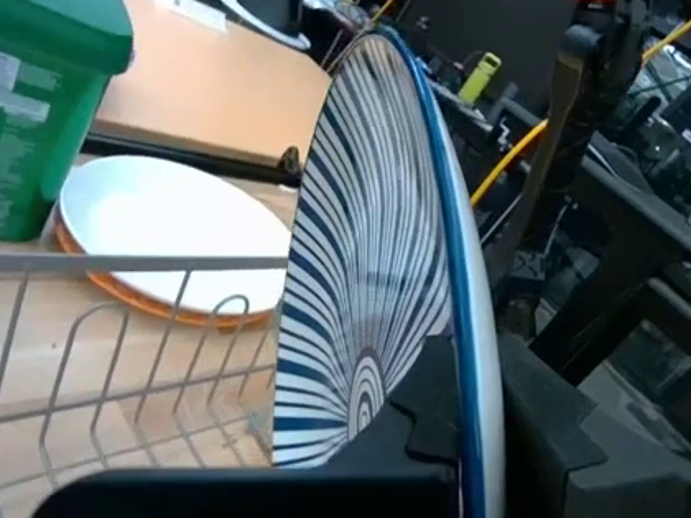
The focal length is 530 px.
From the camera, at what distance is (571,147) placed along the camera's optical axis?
500 mm

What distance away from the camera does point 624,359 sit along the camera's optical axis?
326.3 centimetres

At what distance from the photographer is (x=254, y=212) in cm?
63.0

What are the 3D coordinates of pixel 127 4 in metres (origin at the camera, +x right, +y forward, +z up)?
(-0.429, 1.126, 0.508)

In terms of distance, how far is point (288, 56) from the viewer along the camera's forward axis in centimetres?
164.3

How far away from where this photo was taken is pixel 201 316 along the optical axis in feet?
1.57

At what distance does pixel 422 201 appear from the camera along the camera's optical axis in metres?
0.13

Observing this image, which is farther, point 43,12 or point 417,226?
point 43,12

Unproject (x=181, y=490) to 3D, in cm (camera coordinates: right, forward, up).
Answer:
(-1.1, 3.6, -1.5)

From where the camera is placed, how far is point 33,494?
0.32 metres

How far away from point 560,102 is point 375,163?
0.41 meters

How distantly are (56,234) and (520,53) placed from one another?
88.89 inches

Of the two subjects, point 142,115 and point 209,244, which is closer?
point 209,244

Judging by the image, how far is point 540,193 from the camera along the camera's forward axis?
1.752 ft

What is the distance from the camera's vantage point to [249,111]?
3.465ft

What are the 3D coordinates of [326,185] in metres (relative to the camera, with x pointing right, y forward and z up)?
(-0.006, 0.184, 0.025)

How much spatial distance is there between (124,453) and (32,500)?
0.191 feet

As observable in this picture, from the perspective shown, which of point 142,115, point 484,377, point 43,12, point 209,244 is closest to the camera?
point 484,377

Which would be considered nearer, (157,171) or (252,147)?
(157,171)

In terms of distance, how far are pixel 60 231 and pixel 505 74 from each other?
224.9cm

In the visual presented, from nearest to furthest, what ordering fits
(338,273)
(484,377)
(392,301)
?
1. (484,377)
2. (392,301)
3. (338,273)

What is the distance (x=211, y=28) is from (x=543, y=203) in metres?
1.10
